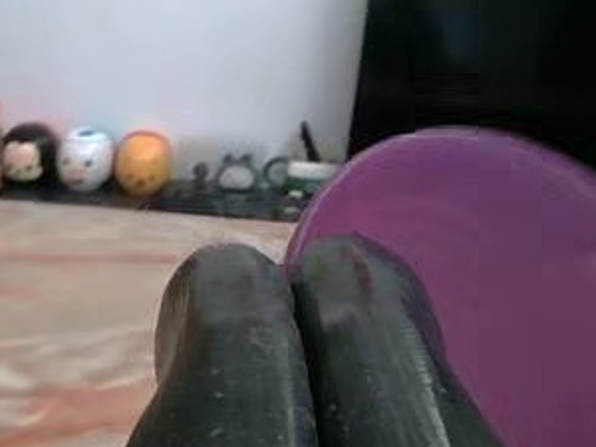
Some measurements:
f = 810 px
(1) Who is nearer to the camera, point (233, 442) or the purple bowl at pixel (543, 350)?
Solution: point (233, 442)
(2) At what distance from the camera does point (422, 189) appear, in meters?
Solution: 0.137 meters
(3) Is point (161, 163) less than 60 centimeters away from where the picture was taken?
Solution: no
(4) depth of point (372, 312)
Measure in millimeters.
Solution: 77 millimeters
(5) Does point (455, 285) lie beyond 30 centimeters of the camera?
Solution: no
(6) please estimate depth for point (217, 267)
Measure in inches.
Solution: 3.6 inches
